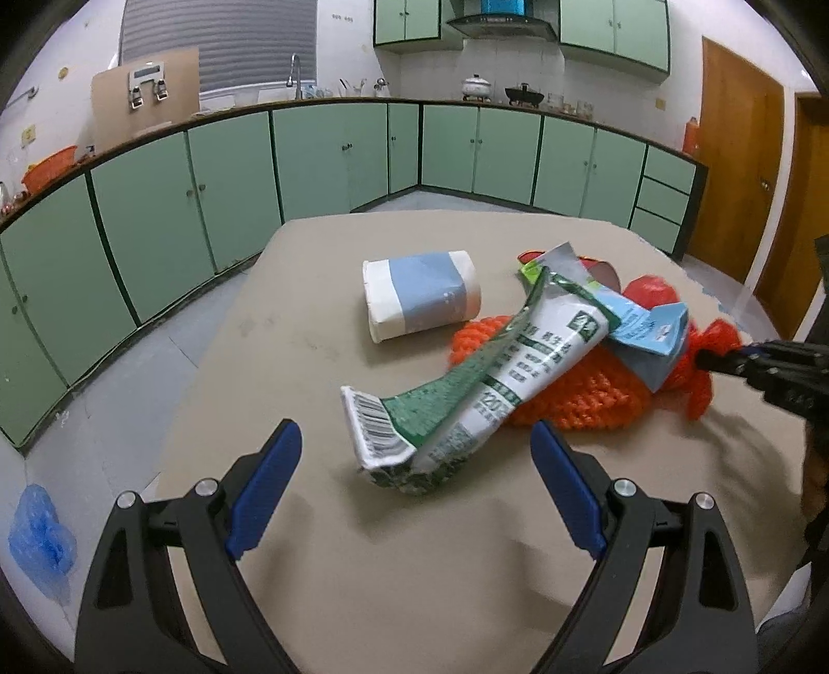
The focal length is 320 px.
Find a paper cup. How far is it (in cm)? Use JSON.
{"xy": [423, 296], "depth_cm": 19.7}
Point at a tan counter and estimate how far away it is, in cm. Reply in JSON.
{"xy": [311, 332], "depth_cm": 22.1}
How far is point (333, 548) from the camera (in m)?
0.11
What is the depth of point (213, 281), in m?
1.23
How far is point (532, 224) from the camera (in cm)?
41.0
